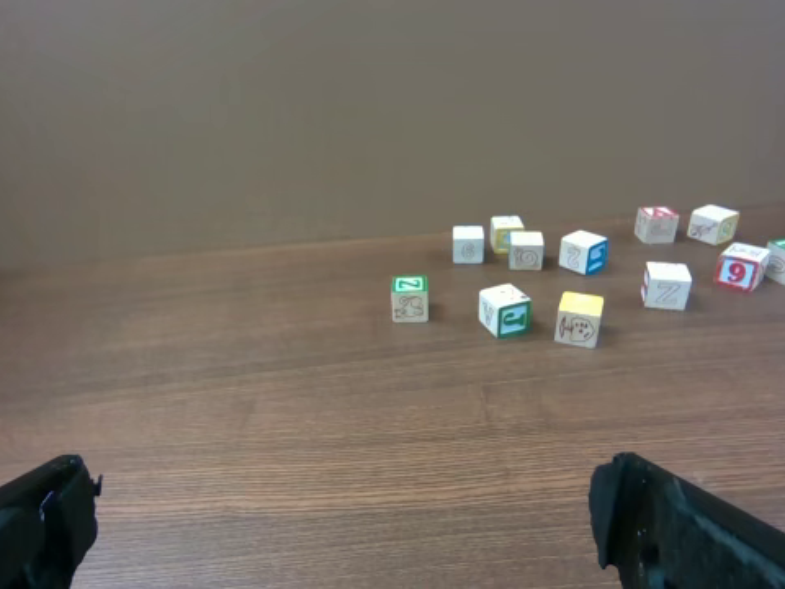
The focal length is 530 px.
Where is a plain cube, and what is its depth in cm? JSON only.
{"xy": [504, 303], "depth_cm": 41.6}
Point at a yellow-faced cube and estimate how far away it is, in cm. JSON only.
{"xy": [581, 310], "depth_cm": 39.7}
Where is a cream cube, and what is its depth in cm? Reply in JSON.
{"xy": [715, 220], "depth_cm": 51.7}
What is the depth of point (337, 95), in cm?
55.0
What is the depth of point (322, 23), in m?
0.515
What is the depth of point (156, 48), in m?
0.530
